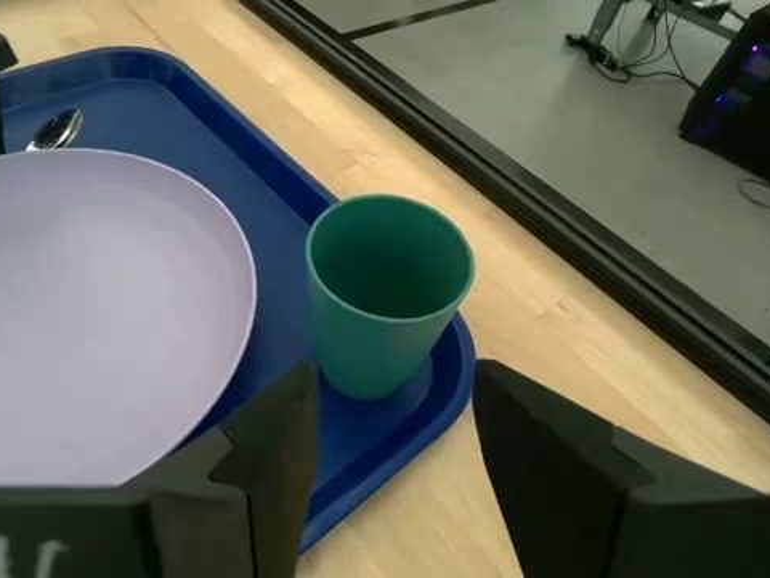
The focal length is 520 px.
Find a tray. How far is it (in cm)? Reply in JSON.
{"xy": [158, 114], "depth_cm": 44.8}
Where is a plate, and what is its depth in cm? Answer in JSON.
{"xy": [44, 275], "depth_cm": 32.3}
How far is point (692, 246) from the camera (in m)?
1.695
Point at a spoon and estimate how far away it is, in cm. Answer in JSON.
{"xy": [55, 135], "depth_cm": 38.6}
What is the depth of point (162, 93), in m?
0.466
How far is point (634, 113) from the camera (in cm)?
216.1
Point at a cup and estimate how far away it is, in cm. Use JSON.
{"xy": [390, 257], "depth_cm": 28.2}
